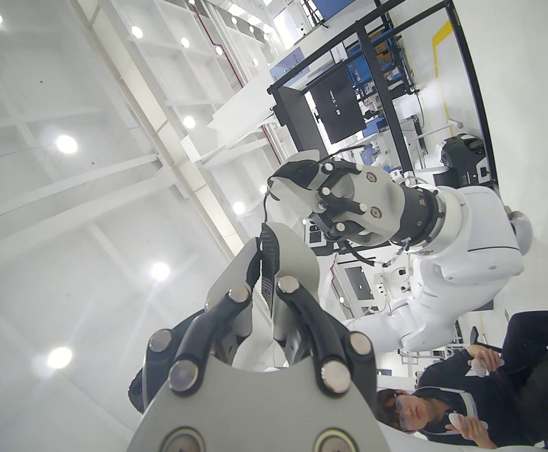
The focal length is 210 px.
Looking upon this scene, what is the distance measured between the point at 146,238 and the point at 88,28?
124.28 inches

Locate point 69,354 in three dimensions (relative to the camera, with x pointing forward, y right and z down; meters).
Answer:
(2.015, -2.046, 1.360)

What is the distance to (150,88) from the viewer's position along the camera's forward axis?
2.75 meters

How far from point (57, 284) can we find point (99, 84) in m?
2.65

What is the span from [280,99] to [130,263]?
2.73m

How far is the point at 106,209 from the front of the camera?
2.53 m

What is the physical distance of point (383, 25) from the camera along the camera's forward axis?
2593 mm

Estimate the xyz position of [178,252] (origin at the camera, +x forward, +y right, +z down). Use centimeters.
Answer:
(299.2, -128.3, 42.5)

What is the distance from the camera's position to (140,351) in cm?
243.6

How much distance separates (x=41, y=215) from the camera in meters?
2.13

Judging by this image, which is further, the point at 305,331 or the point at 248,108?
the point at 248,108

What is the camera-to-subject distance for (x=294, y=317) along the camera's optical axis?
0.08 m

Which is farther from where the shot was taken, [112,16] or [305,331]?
[112,16]

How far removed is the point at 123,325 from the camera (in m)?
2.39

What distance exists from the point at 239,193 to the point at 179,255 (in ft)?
4.88

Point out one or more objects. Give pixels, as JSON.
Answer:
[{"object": "zip tie", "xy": [265, 209]}]

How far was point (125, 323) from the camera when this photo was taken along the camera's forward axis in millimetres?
2408

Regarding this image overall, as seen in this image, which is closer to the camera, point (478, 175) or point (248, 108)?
point (478, 175)
